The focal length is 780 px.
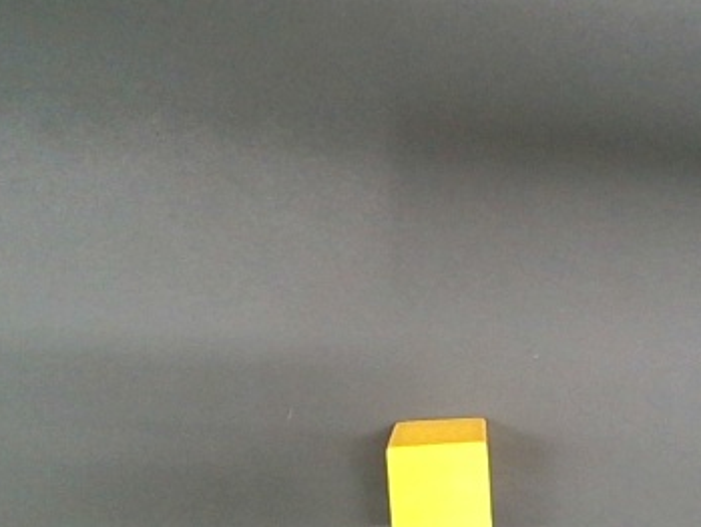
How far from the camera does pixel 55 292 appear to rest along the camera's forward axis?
457 mm

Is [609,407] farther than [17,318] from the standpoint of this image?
No

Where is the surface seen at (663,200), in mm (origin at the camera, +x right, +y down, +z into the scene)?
(169, -35, 403)

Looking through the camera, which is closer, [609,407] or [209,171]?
[609,407]

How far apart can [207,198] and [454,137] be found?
0.138m

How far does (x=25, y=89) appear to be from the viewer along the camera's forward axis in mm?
453

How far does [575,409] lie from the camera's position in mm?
415

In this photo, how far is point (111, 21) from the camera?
0.444m

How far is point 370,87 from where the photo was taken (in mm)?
425

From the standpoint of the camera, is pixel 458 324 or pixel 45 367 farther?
pixel 45 367

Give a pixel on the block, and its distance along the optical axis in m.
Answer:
(438, 479), 0.378 m

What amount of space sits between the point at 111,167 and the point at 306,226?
0.363 ft

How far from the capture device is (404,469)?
379 millimetres

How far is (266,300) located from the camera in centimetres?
43.9

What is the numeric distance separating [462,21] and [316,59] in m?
0.081

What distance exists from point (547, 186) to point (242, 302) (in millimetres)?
179

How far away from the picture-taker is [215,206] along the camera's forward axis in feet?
1.445

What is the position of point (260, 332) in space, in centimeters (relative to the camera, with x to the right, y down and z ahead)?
(-4.9, 3.9, 44.0)
